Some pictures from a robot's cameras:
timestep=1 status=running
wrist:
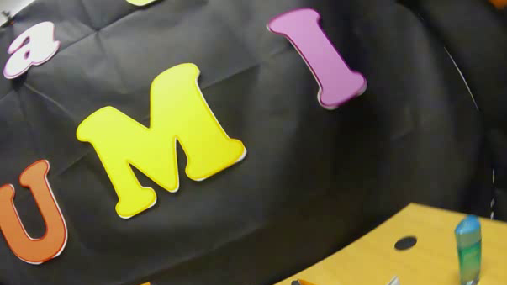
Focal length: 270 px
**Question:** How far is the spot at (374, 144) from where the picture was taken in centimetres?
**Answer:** Looks like 62.1 cm.

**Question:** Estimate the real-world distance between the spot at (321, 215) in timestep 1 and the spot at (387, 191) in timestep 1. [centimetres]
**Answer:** ~19.7 cm

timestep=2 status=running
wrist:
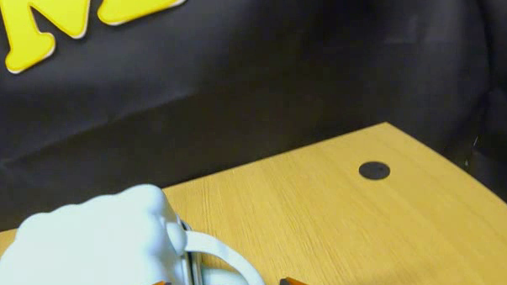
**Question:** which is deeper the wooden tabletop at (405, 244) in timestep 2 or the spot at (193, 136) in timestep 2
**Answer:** The spot at (193, 136) in timestep 2 lies farther out.

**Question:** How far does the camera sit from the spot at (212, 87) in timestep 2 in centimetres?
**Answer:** 40.8 cm, roughly.

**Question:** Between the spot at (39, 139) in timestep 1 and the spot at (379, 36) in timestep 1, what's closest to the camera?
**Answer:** The spot at (39, 139) in timestep 1 is nearer.

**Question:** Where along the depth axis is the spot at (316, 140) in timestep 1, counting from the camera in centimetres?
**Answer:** 60.1 cm.

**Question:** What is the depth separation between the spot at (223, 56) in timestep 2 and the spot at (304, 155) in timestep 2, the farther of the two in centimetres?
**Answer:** About 10.7 cm further away.

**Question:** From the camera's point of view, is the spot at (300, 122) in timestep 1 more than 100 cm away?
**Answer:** No

